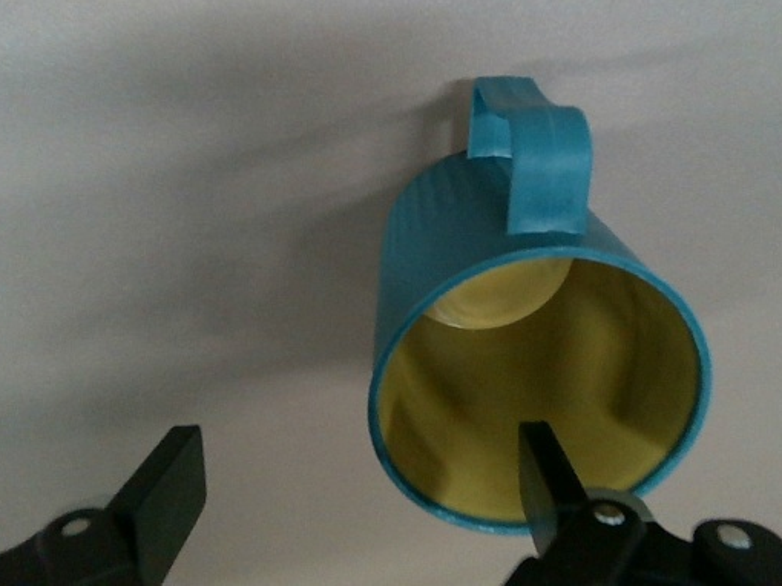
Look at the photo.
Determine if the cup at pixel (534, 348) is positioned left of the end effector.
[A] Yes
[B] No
B
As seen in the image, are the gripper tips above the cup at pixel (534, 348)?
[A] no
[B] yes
A
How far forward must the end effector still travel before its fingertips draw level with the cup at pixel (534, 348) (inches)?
2 inches
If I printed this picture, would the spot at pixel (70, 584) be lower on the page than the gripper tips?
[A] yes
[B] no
A
